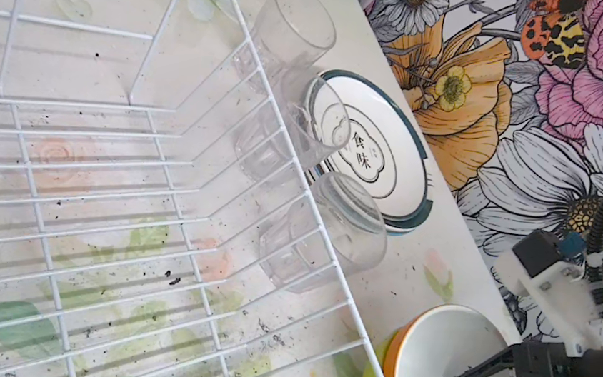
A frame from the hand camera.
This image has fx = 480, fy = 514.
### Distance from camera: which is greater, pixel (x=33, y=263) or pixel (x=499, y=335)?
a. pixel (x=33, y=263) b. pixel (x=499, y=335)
b

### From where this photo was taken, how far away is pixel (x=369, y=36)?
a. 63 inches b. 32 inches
b

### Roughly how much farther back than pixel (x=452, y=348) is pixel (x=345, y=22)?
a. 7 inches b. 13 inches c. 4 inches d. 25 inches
b

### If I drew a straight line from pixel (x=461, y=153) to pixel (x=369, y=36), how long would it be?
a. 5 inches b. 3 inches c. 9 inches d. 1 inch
c

